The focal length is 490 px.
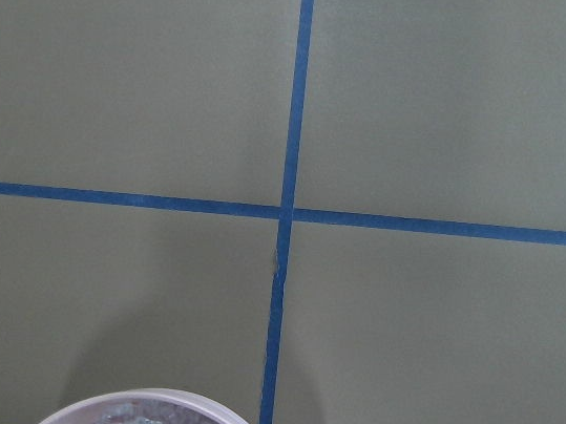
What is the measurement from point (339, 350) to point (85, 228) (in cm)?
22.3

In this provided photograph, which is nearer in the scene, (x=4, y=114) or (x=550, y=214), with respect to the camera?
(x=550, y=214)

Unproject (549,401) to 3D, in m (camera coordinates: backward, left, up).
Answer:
(-0.354, -0.190, -0.135)

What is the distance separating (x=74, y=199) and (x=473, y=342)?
12.97 inches

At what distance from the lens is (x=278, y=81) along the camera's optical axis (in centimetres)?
38.7

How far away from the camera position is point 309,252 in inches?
14.77

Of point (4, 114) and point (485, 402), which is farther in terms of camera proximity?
point (4, 114)

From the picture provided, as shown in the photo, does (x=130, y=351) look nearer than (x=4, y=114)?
Yes

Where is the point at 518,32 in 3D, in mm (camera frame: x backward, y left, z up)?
(-374, -181, 139)

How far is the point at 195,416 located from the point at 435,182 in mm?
236

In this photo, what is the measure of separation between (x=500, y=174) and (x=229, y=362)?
249 mm

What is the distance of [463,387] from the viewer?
0.359 m

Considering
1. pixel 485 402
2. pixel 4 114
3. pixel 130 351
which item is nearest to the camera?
pixel 485 402

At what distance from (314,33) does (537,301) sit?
10.42 inches

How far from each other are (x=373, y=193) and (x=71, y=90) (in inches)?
10.39

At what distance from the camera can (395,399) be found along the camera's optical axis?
362 mm

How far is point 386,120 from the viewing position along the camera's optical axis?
378mm

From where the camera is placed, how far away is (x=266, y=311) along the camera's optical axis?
0.375 metres

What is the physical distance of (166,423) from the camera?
0.317 meters

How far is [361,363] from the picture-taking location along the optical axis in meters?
0.366

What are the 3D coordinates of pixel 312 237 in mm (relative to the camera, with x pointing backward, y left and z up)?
(-376, -23, -20)

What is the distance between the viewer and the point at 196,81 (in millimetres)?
393

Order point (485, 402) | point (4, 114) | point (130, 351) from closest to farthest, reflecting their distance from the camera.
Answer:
point (485, 402) → point (130, 351) → point (4, 114)
